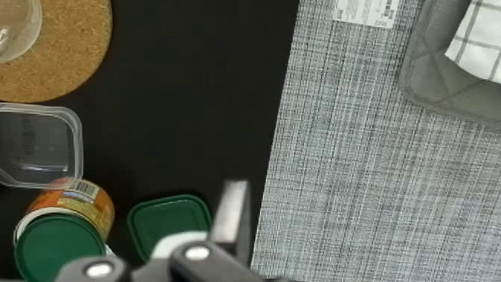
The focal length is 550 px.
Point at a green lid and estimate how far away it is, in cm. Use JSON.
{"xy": [59, 238], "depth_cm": 53.5}
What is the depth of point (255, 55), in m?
0.539
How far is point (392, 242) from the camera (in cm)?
65.6
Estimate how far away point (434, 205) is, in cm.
63.7
